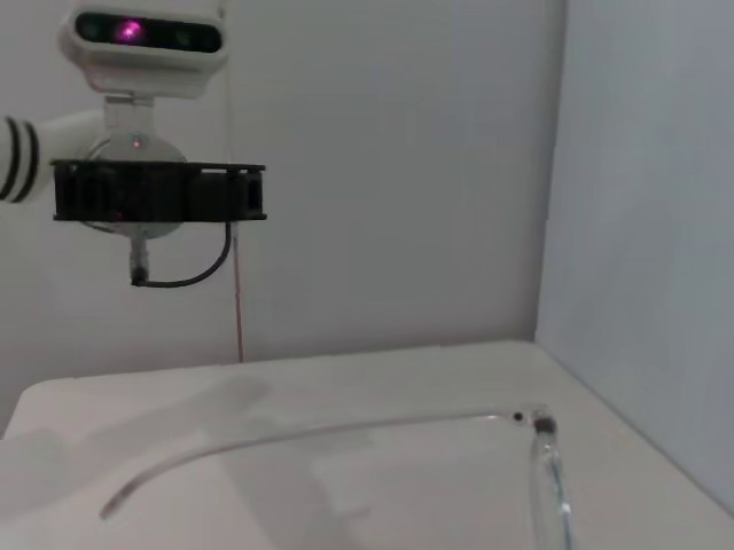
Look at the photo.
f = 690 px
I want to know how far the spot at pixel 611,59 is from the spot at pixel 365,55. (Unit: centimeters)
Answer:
Measured point to point, the spot at pixel 611,59 and the spot at pixel 365,55 are 26.0 centimeters apart.
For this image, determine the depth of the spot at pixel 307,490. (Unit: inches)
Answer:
The spot at pixel 307,490 is at a depth of 22.9 inches.
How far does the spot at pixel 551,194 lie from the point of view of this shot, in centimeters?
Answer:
The spot at pixel 551,194 is at a depth of 84.6 centimeters.
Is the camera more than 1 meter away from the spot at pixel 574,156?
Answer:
No.
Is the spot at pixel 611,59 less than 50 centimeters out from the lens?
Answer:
No.
